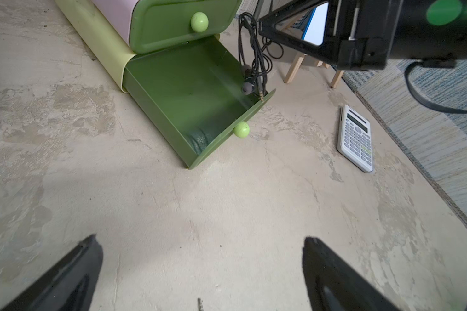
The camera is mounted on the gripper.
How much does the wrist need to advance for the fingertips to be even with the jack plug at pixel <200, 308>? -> I'd say 1.9 in.
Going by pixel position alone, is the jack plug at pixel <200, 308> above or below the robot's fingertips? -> The jack plug at pixel <200, 308> appears below the robot's fingertips in the 2D image.
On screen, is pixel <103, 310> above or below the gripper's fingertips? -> Pixel <103, 310> appears below the gripper's fingertips in the 2D image.
